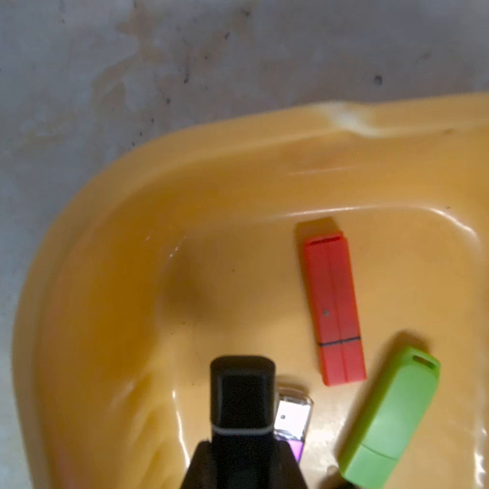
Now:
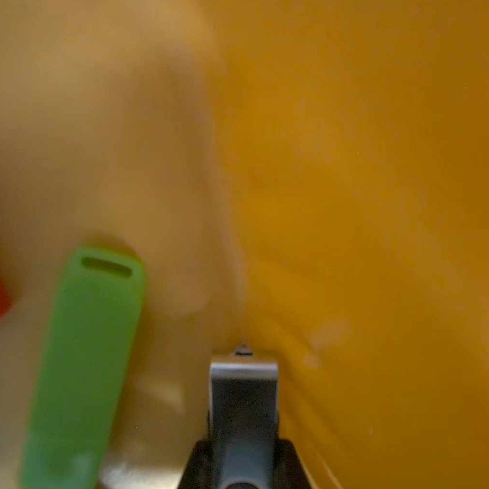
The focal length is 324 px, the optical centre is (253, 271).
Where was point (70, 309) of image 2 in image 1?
[401, 381]
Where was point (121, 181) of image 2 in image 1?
[431, 314]
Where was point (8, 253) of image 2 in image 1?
[368, 345]
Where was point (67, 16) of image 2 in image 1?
[427, 235]
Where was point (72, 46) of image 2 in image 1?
[426, 249]
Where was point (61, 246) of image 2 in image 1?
[393, 345]
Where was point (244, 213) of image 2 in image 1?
out of view
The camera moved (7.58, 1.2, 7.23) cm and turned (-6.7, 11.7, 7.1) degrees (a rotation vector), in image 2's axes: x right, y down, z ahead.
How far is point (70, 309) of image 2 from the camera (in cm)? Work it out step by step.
Match in image 1: (401, 381)
Lens distortion: small, but non-square pixels can throw off triangulation
Estimated depth ≈ 7.1 cm
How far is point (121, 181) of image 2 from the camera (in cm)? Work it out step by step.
Match in image 1: (431, 314)
Lens distortion: small, but non-square pixels can throw off triangulation
Estimated depth ≈ 7.4 cm
